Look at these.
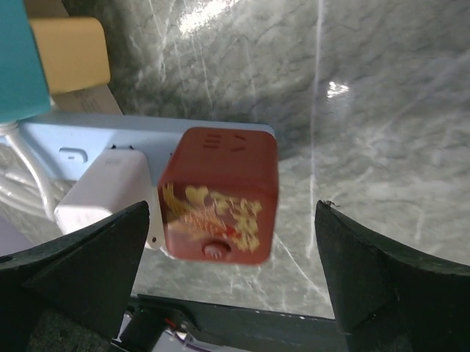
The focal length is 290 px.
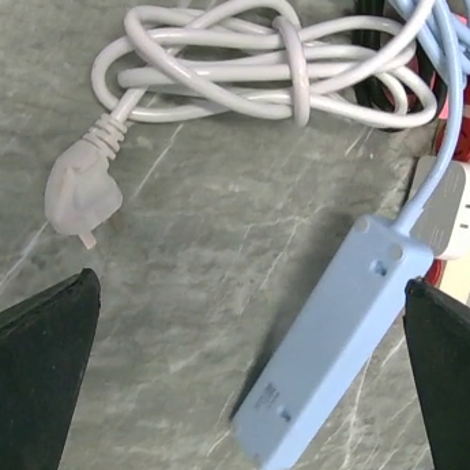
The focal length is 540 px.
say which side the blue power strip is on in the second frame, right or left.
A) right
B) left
A
